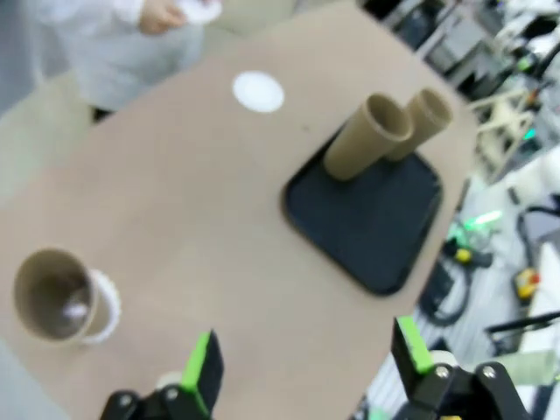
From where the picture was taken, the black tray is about 54.9 centimetres away.
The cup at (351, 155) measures 7.3 centimetres across.
